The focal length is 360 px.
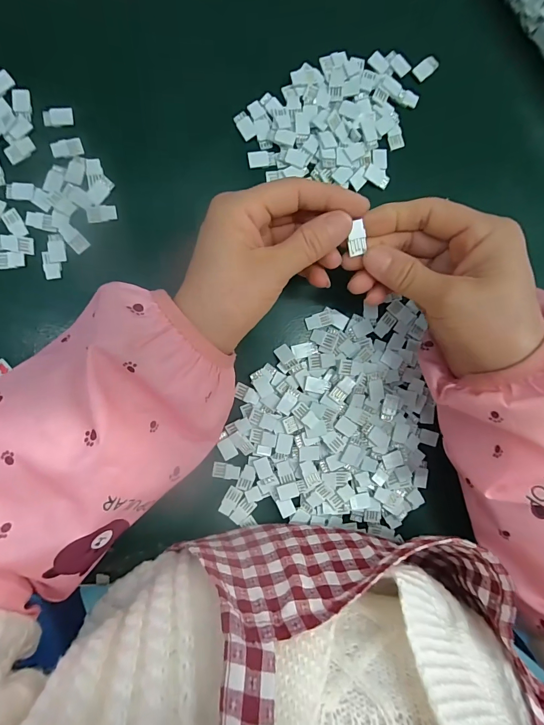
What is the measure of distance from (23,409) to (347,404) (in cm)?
20.3

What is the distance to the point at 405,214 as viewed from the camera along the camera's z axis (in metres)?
0.215

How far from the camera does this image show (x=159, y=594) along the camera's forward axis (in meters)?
0.202

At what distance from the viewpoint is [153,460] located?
219mm

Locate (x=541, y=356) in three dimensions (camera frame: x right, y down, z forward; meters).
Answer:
(0.142, -0.003, 0.190)

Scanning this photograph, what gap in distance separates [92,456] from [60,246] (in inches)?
6.57

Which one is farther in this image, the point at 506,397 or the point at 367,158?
the point at 367,158

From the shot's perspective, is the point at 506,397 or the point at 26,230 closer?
the point at 506,397

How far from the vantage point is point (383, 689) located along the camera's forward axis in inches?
7.09

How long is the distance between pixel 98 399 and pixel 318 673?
6.83 inches

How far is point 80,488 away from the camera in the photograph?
0.185 meters

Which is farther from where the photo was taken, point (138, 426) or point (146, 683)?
point (138, 426)

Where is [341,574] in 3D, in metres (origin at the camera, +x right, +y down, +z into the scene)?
(0.042, 0.129, 0.219)

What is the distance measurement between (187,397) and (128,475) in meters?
0.055

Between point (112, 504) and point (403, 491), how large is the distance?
0.682 feet

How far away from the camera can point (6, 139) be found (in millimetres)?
259

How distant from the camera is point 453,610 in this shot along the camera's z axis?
226 millimetres

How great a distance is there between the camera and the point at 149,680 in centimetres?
15.6

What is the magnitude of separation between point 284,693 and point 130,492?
123mm

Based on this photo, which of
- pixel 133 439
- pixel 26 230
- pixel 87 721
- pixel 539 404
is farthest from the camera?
pixel 26 230

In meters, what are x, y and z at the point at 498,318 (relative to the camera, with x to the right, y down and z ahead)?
(0.122, -0.024, 0.194)

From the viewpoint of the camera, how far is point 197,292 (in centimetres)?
20.1

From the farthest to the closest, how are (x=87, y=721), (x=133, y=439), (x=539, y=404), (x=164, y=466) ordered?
1. (x=164, y=466)
2. (x=133, y=439)
3. (x=539, y=404)
4. (x=87, y=721)
